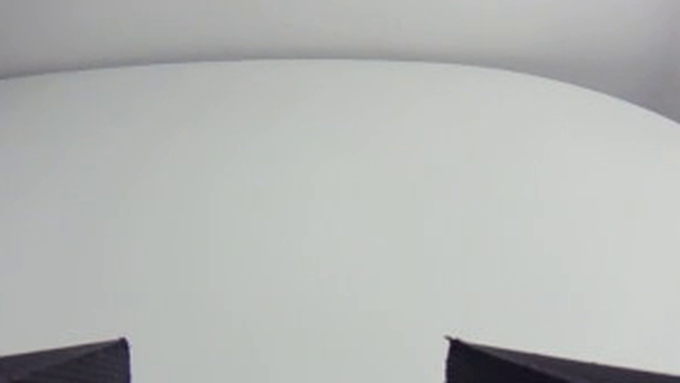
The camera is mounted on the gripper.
Range to the surface at (535, 178)?
Answer: 0.462 m
Depth of the surface at (167, 272) from the viewer?
Answer: 0.357 m
Report the depth value at the surface at (640, 46).
Answer: 0.687 m
whether the surface at (384, 226) is farther from the viewer than the surface at (521, 302)
Answer: Yes
Depth of the surface at (468, 265) from the viewer?
Answer: 0.368 m
What's the depth to the surface at (10, 226)?
Answer: 0.399 m
